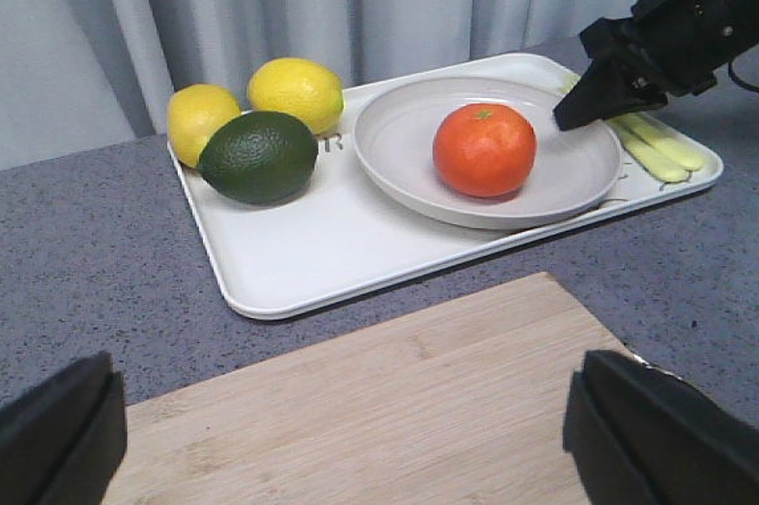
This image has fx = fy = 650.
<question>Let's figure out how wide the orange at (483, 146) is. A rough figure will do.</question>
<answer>7 cm</answer>
